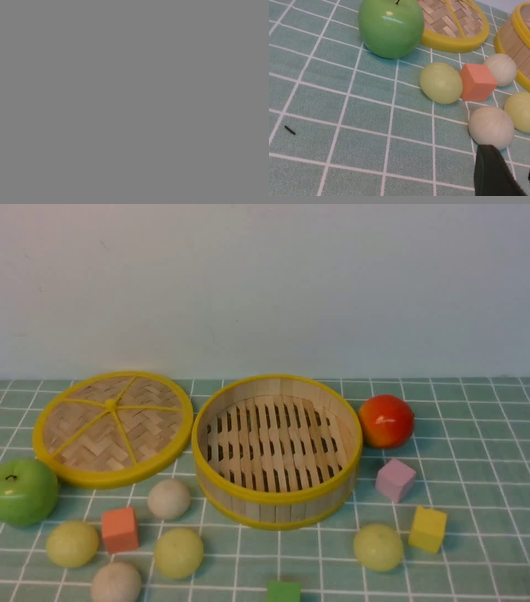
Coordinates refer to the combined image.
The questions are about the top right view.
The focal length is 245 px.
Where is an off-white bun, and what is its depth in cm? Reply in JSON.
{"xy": [490, 127], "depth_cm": 26.5}
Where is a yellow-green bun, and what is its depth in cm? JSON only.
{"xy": [526, 111], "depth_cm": 30.5}
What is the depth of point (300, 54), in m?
0.267
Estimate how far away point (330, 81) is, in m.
0.259
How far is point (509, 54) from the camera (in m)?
0.399
